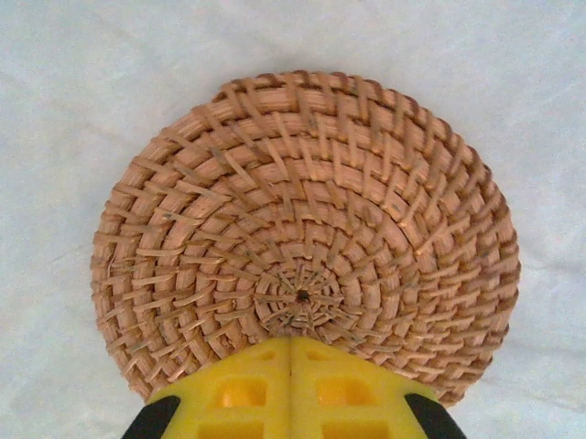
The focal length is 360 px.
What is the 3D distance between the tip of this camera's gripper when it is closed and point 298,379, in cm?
2.6

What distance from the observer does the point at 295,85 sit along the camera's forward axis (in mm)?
74

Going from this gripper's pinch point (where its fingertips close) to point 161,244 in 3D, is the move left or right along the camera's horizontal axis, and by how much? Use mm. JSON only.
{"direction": "left", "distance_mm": 30}

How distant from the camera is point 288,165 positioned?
0.078 metres

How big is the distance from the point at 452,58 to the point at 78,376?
0.126m

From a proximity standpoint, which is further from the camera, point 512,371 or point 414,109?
point 512,371

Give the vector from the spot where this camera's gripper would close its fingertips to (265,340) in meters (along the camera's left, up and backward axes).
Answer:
(0.006, 0.005, 0.003)

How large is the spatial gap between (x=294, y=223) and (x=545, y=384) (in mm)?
92

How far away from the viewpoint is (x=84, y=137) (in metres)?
0.082

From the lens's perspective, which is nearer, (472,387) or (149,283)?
(149,283)

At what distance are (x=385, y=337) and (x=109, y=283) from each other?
68mm

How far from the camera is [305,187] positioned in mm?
80

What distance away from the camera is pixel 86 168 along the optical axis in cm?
8.4

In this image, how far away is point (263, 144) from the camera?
7.6 centimetres

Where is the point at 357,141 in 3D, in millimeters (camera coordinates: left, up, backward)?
(-15, 17, -76)

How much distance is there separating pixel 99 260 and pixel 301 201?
49 mm

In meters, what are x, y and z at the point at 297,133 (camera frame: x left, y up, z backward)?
(-0.002, 0.018, -0.076)

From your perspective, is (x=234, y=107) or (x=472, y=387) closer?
(x=234, y=107)

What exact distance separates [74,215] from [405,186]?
7.8 cm

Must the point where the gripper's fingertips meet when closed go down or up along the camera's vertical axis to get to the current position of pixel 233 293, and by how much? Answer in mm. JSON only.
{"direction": "up", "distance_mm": 17}

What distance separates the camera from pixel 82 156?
0.272ft

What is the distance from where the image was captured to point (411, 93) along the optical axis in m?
0.081

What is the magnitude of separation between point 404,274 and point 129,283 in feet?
0.216

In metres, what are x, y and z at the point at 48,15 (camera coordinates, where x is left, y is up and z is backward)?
(0.050, 0.043, -0.074)

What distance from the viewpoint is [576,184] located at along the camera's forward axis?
0.088 metres
